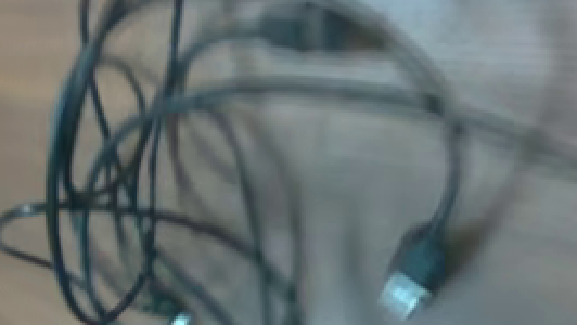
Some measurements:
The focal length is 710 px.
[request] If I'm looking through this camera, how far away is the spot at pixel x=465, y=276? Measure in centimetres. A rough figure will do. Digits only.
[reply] 21
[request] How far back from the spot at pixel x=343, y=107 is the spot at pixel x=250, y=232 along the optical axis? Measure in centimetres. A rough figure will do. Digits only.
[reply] 4
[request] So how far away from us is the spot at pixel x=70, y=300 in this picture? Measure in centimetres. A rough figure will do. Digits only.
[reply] 36
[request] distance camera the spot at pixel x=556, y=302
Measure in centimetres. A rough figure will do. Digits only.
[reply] 19
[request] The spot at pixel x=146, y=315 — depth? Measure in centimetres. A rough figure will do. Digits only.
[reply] 33
